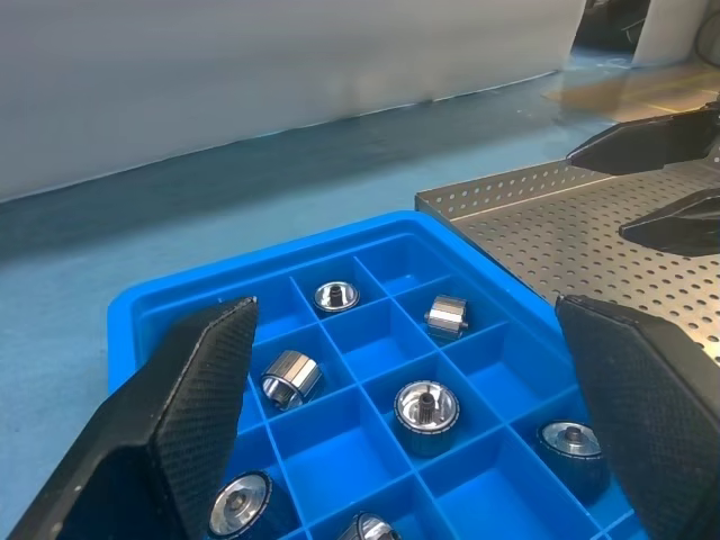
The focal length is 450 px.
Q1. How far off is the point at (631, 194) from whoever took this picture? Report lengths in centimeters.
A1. 49 cm

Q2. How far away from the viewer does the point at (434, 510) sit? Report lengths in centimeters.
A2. 18 cm

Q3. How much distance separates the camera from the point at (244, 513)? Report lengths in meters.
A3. 0.19 m

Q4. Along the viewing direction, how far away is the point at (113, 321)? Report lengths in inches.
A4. 10 in

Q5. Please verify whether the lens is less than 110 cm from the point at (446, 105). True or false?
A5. true

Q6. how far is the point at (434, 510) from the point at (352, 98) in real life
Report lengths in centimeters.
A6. 66 cm

